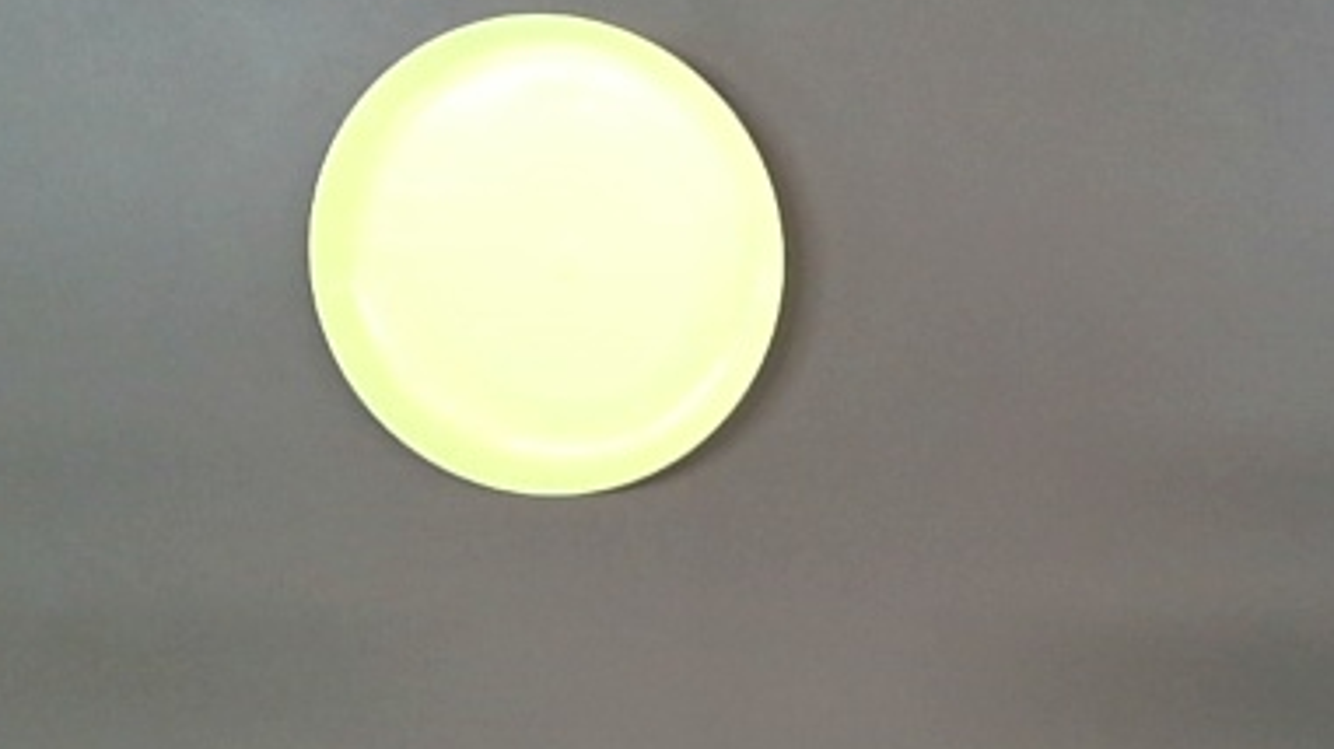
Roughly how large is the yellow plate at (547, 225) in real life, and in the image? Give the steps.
Actual span ~ 18.5 cm
Edge pixels: (546, 15), (546, 491)
Span in the image = 491 - 15 = 476 px
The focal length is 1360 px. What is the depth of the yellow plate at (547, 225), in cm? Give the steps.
Depth = focal length * actual span / span in the image = 1360 * 18.5 / 476 = 52.9 cm
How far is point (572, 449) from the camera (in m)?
0.542
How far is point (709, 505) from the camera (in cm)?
54.9
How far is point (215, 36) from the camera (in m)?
0.536
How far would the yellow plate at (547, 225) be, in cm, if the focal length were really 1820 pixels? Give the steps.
Depth = focal length * actual span / span in the image = 1820 * 18.5 / 476 = 70.7 cm
